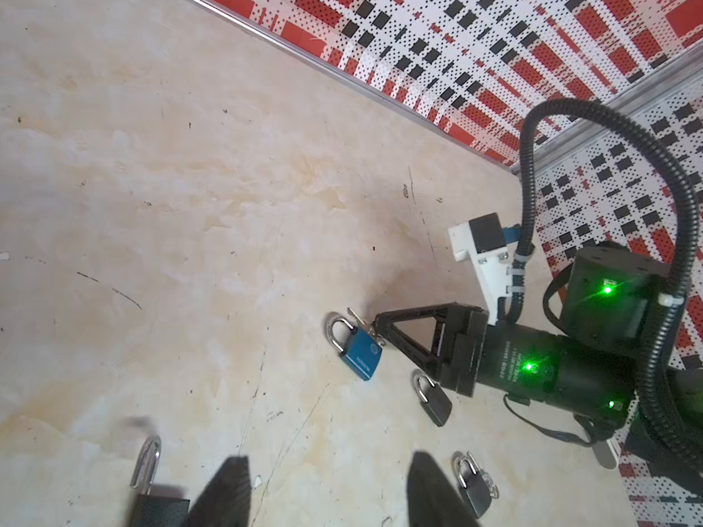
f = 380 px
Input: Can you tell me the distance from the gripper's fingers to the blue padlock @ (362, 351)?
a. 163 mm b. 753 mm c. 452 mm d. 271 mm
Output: d
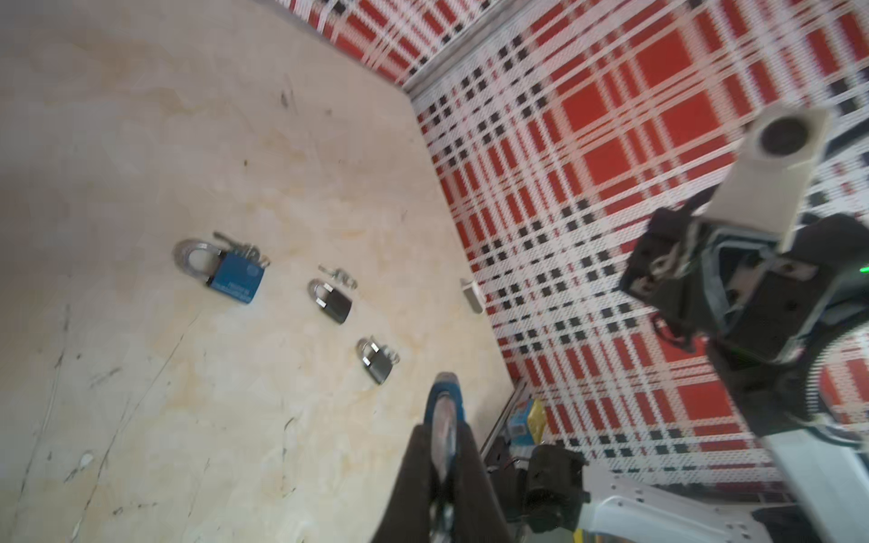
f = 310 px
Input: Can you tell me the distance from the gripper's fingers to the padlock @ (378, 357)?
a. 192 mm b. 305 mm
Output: b
